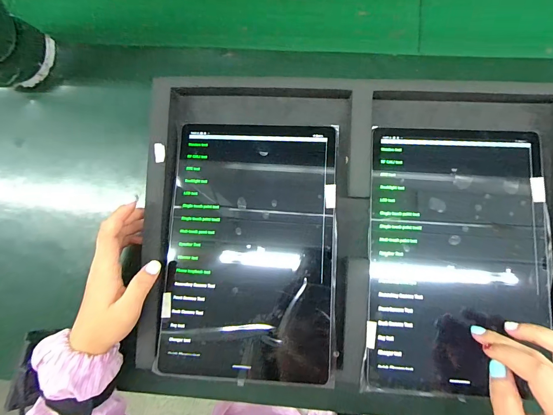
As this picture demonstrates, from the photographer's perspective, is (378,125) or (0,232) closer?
(378,125)

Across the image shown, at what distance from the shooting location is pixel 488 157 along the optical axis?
311 mm

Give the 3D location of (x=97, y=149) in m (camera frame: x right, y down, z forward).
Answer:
(-0.208, -0.068, 0.389)

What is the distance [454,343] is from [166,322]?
0.913 feet

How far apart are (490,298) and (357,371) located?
14.3cm

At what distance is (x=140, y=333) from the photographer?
327 millimetres

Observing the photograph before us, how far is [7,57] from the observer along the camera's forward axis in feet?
1.125

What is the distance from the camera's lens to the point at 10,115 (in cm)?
37.9

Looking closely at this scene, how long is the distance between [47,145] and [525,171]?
519 millimetres

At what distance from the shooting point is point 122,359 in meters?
0.339

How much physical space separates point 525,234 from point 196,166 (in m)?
0.335

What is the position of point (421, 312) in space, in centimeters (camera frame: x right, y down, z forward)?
(13.9, 10.1, 29.9)

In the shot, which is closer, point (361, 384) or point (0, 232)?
point (361, 384)

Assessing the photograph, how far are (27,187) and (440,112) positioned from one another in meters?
0.479

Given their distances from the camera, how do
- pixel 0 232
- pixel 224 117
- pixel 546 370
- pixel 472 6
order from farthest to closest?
pixel 472 6, pixel 0 232, pixel 224 117, pixel 546 370

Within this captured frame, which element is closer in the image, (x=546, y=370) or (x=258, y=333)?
(x=546, y=370)

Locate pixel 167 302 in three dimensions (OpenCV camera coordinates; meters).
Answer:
(-0.108, 0.094, 0.327)

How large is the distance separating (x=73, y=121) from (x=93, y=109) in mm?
26

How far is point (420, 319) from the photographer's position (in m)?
0.299

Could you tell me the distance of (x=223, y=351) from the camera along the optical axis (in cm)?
31.4

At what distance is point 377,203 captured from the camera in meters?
0.320

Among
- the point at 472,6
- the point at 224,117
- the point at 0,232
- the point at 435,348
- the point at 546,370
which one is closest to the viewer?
the point at 546,370

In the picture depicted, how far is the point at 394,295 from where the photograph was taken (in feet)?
0.996
